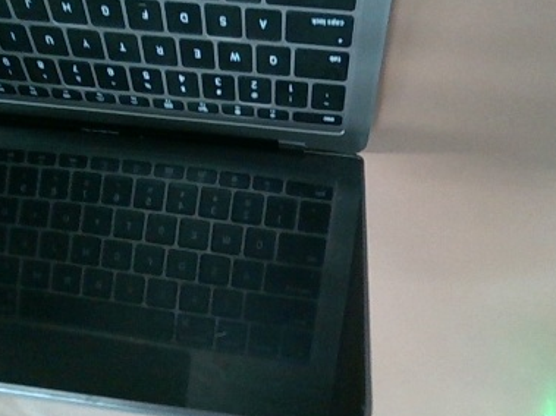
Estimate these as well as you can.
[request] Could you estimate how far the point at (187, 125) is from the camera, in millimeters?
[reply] 315 millimeters
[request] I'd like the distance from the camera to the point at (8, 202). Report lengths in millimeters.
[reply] 269 millimeters
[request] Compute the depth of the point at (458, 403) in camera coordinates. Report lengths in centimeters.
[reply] 51.2 centimeters
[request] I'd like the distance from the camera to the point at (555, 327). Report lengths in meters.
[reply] 0.415 meters
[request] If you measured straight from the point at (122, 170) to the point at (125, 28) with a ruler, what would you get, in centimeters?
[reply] 6.9 centimeters
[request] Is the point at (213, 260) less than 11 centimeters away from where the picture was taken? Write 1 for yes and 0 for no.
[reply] 0
